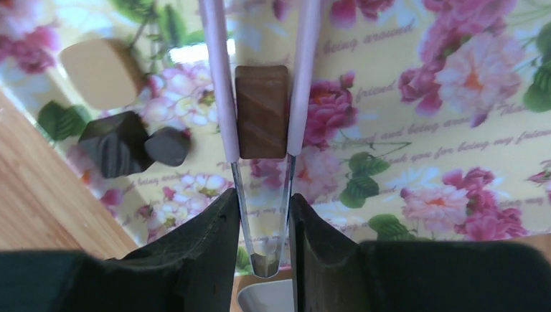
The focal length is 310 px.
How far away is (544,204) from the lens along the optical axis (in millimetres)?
149

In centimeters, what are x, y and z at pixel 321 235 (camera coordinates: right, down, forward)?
(1.3, 2.3, 8.8)

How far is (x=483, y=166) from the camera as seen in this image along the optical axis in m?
0.142

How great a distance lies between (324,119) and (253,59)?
1.54 inches

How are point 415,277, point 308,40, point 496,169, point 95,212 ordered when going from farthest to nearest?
point 95,212 → point 496,169 → point 308,40 → point 415,277

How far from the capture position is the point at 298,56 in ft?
0.363

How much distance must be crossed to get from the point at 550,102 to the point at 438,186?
55mm

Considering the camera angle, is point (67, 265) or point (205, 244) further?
point (205, 244)

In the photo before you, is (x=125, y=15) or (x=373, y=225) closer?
(x=125, y=15)

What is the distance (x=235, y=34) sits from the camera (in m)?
0.116

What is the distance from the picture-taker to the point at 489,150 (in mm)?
136

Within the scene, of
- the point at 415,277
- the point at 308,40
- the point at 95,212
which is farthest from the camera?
the point at 95,212

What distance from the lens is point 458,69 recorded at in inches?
4.60

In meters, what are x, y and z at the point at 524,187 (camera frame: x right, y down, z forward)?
(0.121, 0.015, 0.148)

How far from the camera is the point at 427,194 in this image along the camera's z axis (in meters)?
0.154

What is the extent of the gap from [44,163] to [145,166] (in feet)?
0.232

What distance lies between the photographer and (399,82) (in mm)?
122

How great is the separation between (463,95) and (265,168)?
0.299 feet

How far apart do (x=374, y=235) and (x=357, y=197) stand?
27 mm

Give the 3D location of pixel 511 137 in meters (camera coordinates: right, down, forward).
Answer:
(0.102, -0.008, 0.132)

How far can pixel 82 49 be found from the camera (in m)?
0.115

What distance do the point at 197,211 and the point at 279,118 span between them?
8.7 centimetres
